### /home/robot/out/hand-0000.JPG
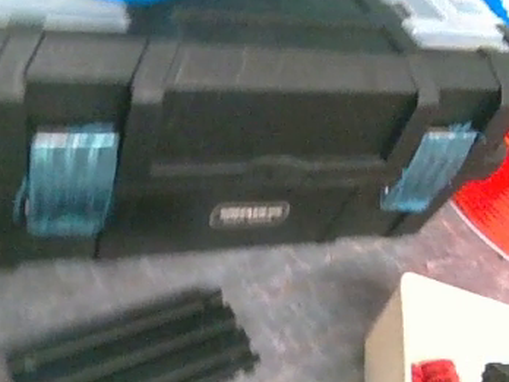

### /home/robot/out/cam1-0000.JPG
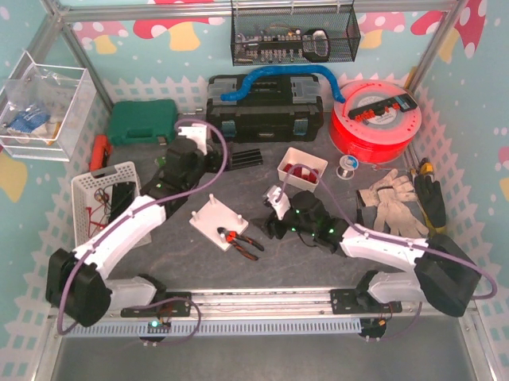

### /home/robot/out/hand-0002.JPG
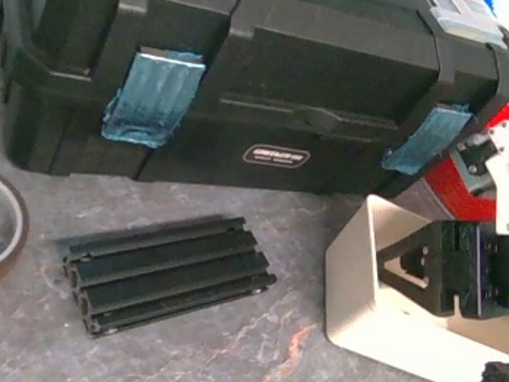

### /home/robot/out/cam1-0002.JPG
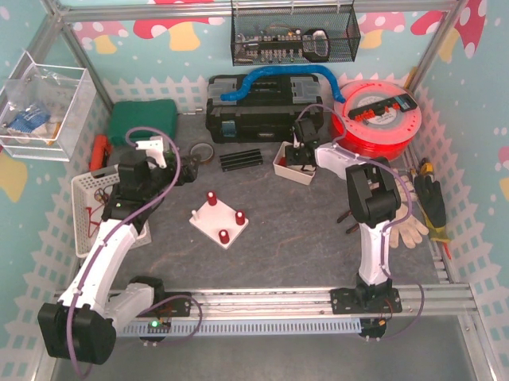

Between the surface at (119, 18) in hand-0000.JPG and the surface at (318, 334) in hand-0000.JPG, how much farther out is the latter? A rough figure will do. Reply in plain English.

Subtracting the depth of the surface at (119, 18) in hand-0000.JPG from that of the surface at (318, 334) in hand-0000.JPG gives 122 mm.

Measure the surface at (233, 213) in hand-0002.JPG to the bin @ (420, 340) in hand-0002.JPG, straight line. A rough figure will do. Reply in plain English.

The Euclidean distance from the surface at (233, 213) in hand-0002.JPG to the bin @ (420, 340) in hand-0002.JPG measures 177 mm.

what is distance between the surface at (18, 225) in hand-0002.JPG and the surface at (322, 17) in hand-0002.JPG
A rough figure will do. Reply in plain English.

Taking depth into account, the surface at (18, 225) in hand-0002.JPG and the surface at (322, 17) in hand-0002.JPG are 237 mm apart.

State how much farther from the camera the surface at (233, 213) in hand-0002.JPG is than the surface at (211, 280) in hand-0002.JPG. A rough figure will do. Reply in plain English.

Relative to the surface at (211, 280) in hand-0002.JPG, the surface at (233, 213) in hand-0002.JPG is further back by 77 mm.

